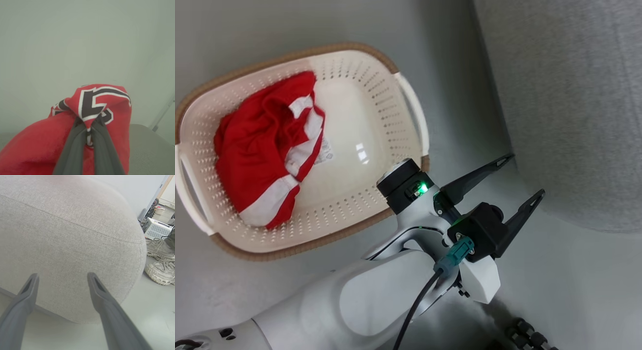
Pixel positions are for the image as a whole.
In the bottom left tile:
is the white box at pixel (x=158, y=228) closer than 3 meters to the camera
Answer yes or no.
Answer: Yes.
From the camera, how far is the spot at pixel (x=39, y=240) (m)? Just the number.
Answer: 0.200
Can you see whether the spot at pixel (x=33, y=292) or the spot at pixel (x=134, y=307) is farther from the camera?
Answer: spot at pixel (x=134, y=307)
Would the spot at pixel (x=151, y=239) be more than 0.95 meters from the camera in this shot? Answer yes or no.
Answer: Yes.
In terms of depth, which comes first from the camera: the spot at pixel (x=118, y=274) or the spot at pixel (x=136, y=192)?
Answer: spot at pixel (x=118, y=274)
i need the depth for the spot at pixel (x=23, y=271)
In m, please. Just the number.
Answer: 0.229
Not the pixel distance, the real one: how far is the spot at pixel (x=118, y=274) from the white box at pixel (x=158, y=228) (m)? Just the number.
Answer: 1.309
